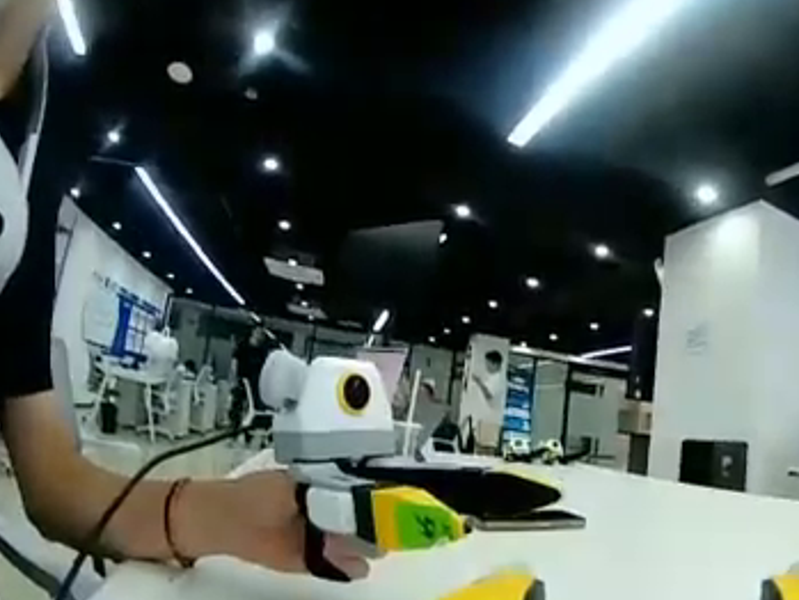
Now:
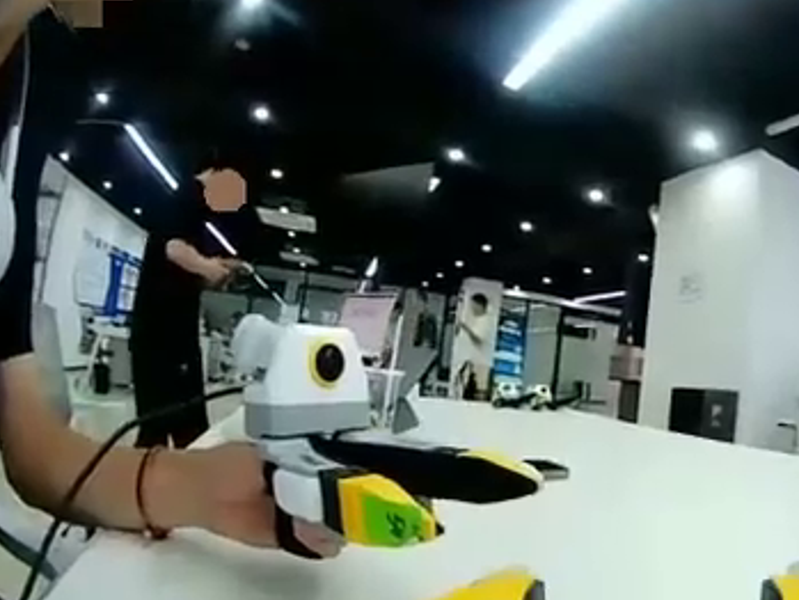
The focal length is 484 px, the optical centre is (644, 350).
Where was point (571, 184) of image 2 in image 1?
[576, 240]
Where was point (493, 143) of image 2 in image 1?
[499, 199]
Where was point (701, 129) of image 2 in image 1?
[703, 182]
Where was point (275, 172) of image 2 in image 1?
[283, 224]
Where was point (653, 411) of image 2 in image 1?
[663, 464]
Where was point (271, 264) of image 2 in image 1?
[278, 316]
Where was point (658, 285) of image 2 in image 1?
[664, 338]
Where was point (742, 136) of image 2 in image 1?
[743, 187]
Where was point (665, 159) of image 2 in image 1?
[668, 213]
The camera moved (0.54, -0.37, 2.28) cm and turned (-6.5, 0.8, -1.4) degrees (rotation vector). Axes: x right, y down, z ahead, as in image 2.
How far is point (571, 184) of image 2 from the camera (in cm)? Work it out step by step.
Same point in image 1: (576, 240)
Lens distortion: too large to triangulate
Depth by eye ≈ 415.0 cm
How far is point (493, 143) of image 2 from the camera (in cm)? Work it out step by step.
Same point in image 1: (499, 199)
Lens distortion: too large to triangulate
Depth by eye ≈ 351.8 cm
